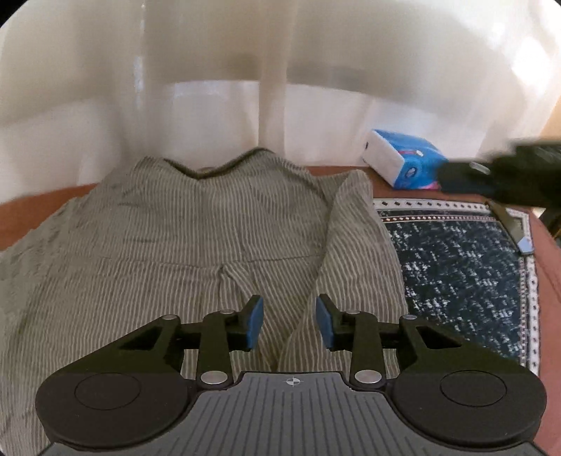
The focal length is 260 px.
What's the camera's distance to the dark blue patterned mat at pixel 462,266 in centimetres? 27.8 cm
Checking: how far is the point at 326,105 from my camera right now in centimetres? 32.9 cm
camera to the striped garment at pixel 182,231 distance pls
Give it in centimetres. 23.8 cm
